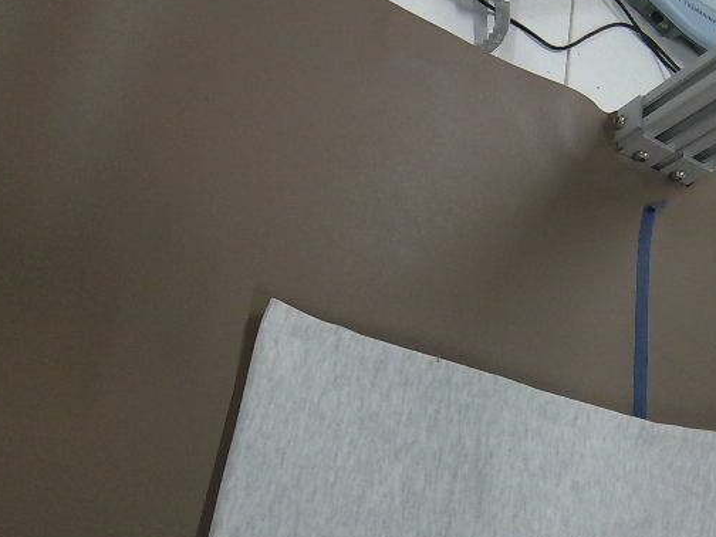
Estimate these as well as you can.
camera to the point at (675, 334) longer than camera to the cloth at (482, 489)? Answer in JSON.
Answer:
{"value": true}
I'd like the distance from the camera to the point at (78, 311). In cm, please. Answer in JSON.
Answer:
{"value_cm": 26.8}
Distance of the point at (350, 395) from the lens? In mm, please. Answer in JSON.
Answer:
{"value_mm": 300}
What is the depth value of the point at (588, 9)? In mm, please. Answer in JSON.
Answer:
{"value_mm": 651}
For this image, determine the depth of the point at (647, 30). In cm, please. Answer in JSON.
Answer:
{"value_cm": 67.8}
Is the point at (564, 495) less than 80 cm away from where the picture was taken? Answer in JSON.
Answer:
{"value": true}
